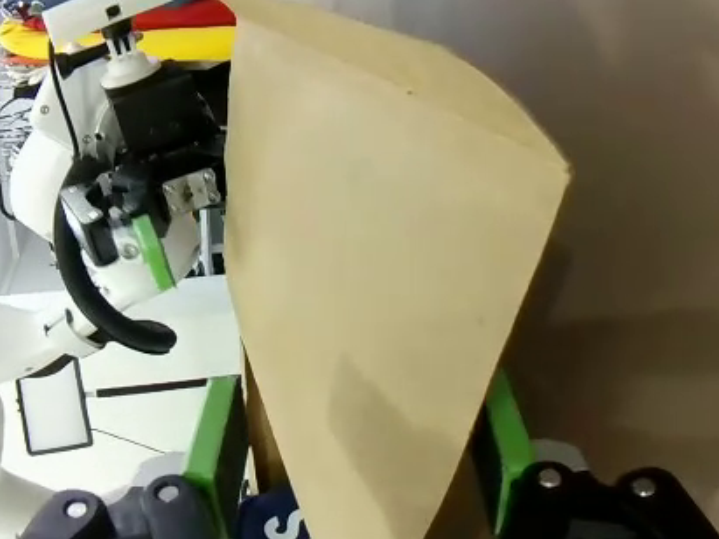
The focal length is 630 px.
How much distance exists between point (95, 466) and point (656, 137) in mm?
1117

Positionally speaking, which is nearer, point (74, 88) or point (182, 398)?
point (74, 88)

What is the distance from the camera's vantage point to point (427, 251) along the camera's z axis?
13.5cm

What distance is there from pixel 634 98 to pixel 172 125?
0.268m

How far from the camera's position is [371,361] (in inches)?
6.32

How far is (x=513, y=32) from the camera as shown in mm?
209

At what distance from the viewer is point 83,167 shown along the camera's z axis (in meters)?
0.365

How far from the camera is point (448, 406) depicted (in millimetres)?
126

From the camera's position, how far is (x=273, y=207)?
257 mm

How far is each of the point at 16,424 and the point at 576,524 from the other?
1.227 meters

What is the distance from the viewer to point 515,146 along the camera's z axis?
0.354ft

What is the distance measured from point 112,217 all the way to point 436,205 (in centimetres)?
25.5

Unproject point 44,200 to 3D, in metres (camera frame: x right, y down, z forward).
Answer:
(-0.221, -0.046, 0.406)

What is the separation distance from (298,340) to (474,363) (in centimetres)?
12.0

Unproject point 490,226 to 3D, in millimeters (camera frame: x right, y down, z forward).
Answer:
(24, -8, 115)

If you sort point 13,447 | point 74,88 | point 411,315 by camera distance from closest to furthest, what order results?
point 411,315
point 74,88
point 13,447

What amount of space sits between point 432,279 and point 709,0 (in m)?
0.095

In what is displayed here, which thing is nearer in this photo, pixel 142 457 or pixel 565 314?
pixel 565 314

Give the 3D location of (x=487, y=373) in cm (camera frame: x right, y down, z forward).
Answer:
(2.4, 1.9, 11.5)

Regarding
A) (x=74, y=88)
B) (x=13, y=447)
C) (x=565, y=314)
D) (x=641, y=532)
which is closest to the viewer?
(x=641, y=532)

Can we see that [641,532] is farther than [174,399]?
No

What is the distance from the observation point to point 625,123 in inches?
6.47

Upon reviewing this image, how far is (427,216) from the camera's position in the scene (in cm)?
13.5
